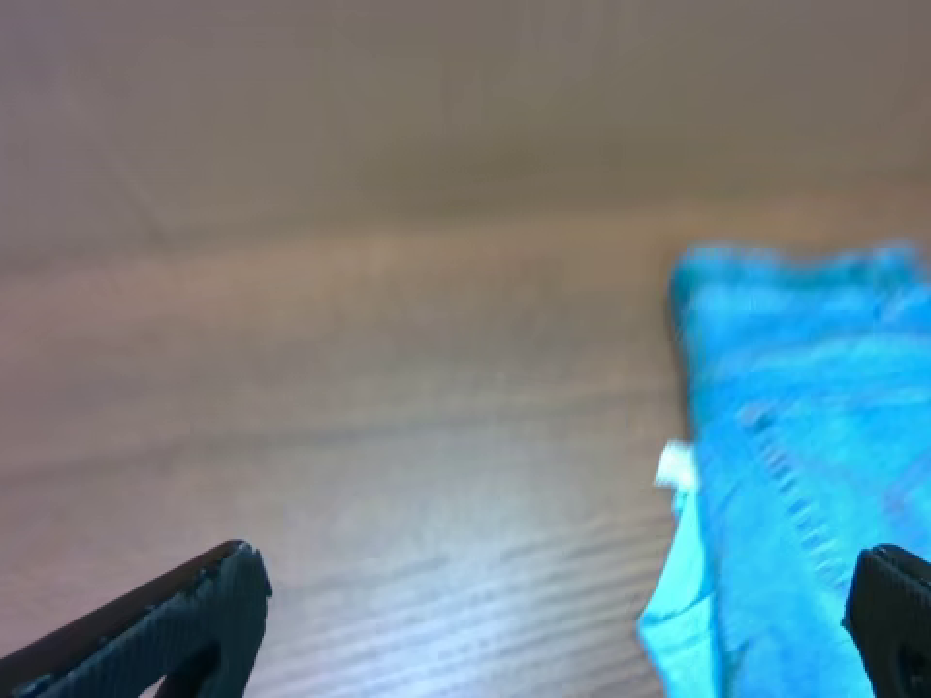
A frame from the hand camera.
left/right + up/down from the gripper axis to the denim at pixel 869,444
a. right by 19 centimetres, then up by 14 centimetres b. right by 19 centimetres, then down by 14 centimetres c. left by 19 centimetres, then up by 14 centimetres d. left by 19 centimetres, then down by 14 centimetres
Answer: b.
